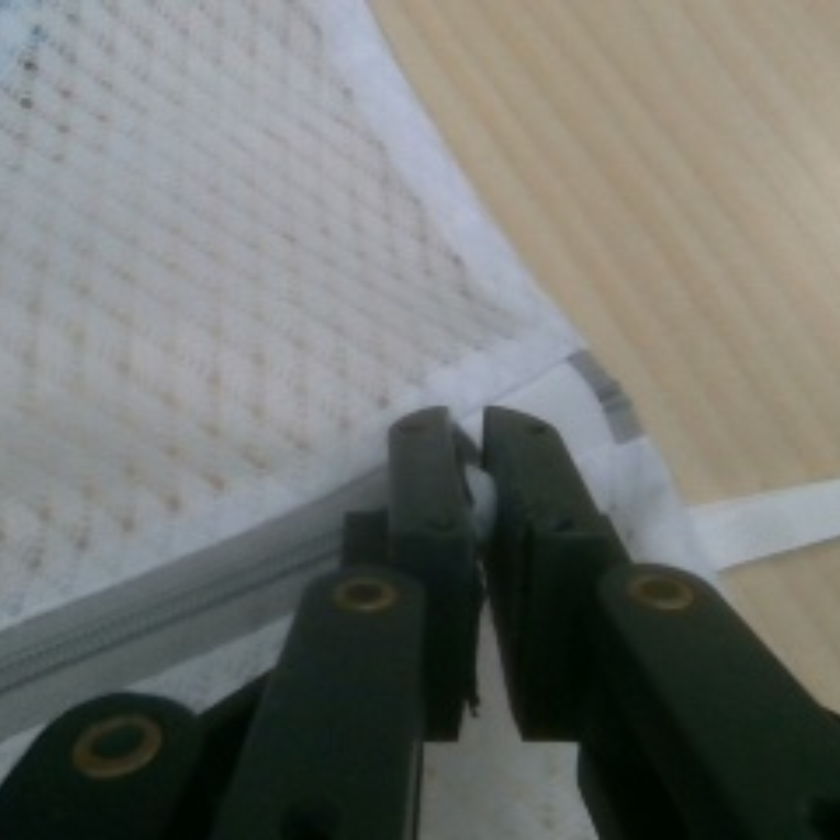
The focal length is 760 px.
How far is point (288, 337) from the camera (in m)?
0.134
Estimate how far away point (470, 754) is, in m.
0.099
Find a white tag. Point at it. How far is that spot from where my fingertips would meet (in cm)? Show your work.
Where the fingertips would meet: pixel (454, 463), depth ≈ 11.2 cm
White tag: pixel (782, 516), depth ≈ 14.0 cm
Ahead = object depth - fingertip depth = 14.0 - 11.2 = 2.8 cm
Right of the fingertips ≈ 6.3 cm
Down from the fingertips ≈ 1.1 cm
Distance = √(ahead² + right² + down²) = √(2.8² + 6.3² + 1.1²) = 7.0 cm
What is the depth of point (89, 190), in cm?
13.4
